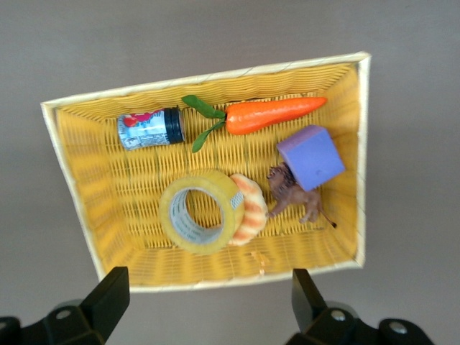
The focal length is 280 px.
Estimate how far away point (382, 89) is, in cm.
38.9
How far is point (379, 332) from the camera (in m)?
0.098
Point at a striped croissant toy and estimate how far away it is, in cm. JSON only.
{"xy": [251, 208], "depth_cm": 40.2}
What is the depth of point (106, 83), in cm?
38.3
